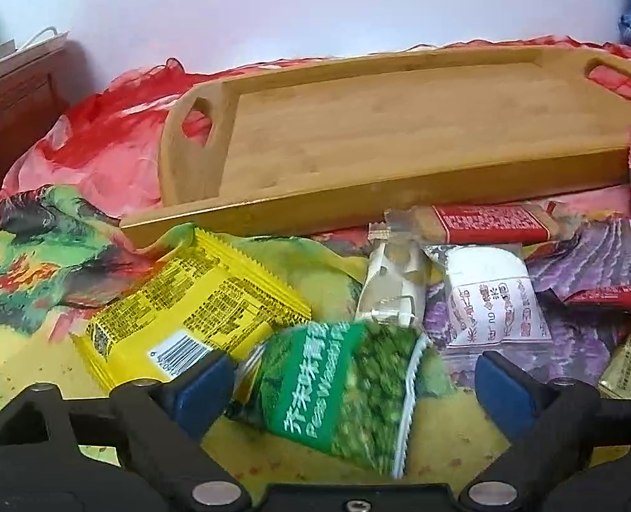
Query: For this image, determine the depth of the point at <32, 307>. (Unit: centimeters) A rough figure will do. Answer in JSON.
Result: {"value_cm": 22}
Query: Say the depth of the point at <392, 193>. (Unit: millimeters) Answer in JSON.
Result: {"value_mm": 214}
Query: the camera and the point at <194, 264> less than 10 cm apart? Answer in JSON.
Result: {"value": false}
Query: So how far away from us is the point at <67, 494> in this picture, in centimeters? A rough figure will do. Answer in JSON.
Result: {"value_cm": 6}
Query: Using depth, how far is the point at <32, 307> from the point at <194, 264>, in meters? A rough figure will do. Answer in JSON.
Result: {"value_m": 0.11}
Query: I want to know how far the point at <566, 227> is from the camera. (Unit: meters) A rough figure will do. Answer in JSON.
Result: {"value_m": 0.19}
